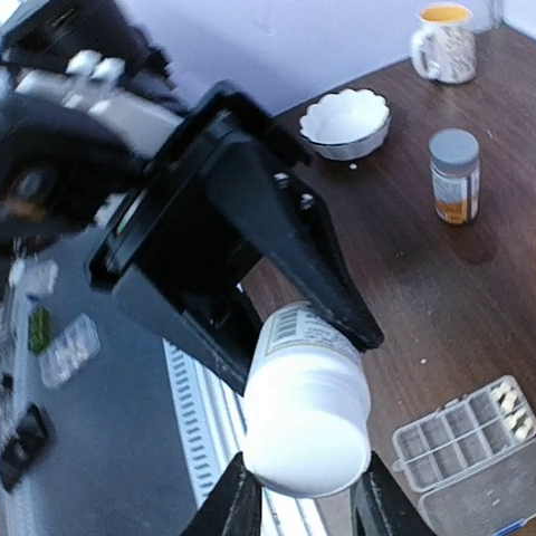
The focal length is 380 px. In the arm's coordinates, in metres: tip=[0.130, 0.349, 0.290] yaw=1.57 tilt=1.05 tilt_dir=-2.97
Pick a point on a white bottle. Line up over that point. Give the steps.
White bottle: pixel (306, 402)
Where the gripper would land: (306, 468)
Offset right in the picture ≈ 0.009 m
Offset up in the picture ≈ 0.012 m
Picture right, in the arm's axes = (cos(yaw), sin(yaw)) = (cos(1.57), sin(1.57)) = (0.001, 1.000)
Picture up, in the arm's axes = (-sin(yaw), cos(yaw)) = (-1.000, 0.001)
Move = offset right * picture right + offset up * picture up = 0.009 * (0.001, 1.000) + 0.012 * (-1.000, 0.001) = (-0.012, 0.009) m
Goal = tip + move = (0.130, 0.349) + (-0.012, 0.009) = (0.118, 0.358) m
Length of the move = sqrt((-0.012)^2 + 0.009^2) = 0.015 m
Lined up already (within 0.02 m)? 0.015 < 0.02, so yes
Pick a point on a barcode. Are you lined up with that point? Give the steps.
Barcode: pixel (286, 329)
Where the gripper would land: (306, 468)
Offset right in the picture ≈ -0.001 m
Offset up in the picture ≈ 0.036 m
Picture right, in the arm's axes = (cos(yaw), sin(yaw)) = (cos(1.57), sin(1.57)) = (0.001, 1.000)
Picture up, in the arm's axes = (-sin(yaw), cos(yaw)) = (-1.000, 0.001)
Move = offset right * picture right + offset up * picture up = -0.001 * (0.001, 1.000) + 0.036 * (-1.000, 0.001) = (-0.036, -0.001) m
Goal = tip + move = (0.130, 0.349) + (-0.036, -0.001) = (0.094, 0.348) m
Length of the move = sqrt((-0.036)^2 + (-0.001)^2) = 0.036 m
Lined up (within 0.02 m)? 0.036 >= 0.02, so no
